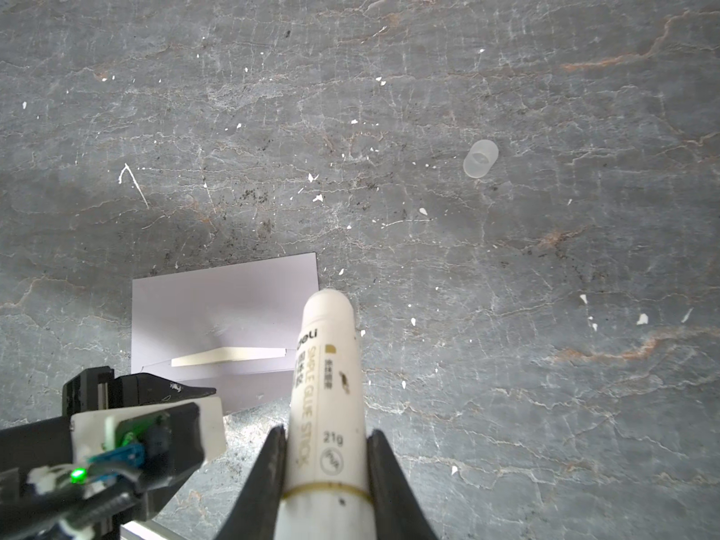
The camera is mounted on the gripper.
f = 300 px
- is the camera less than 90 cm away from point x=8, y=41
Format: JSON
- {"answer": true}
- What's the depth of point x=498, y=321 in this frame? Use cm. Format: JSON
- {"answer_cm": 29.8}
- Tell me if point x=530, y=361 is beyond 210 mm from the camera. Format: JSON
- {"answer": true}
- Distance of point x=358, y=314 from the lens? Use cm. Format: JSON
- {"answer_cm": 30.7}
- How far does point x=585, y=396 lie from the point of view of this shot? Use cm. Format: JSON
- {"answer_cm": 28.5}
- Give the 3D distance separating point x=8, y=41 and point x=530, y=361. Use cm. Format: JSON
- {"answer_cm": 79.6}
